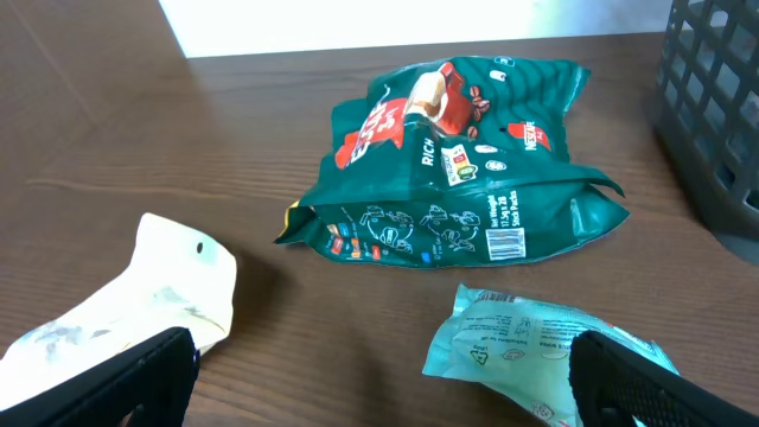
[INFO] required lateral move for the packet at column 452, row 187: Right
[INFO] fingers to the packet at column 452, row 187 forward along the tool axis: 14 cm
